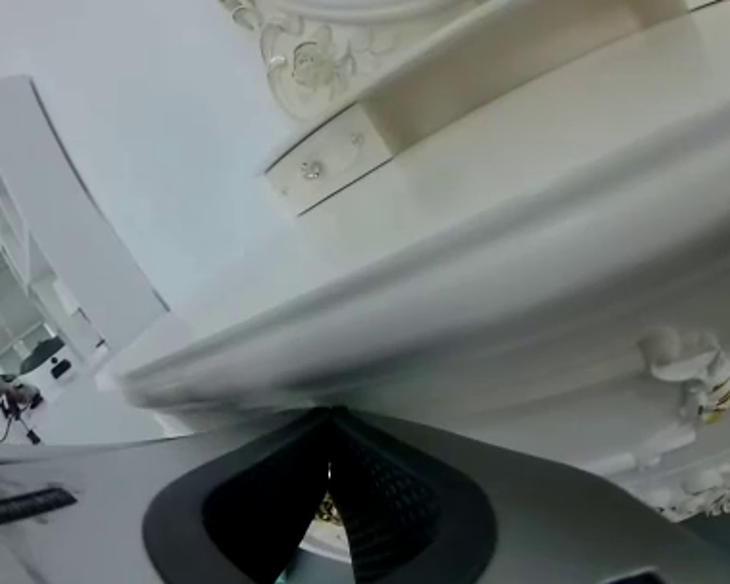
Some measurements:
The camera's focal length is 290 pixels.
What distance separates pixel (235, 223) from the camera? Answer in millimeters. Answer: Roughly 575 mm
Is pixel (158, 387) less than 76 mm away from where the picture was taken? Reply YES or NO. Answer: NO
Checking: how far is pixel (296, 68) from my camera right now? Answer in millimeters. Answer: Roughly 353 mm
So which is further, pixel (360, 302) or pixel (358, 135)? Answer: Pixel (358, 135)
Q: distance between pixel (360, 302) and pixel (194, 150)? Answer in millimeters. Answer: Roughly 635 mm
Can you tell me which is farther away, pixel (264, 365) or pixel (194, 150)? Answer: Pixel (194, 150)
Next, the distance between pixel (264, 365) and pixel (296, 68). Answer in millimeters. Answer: Roughly 457 mm
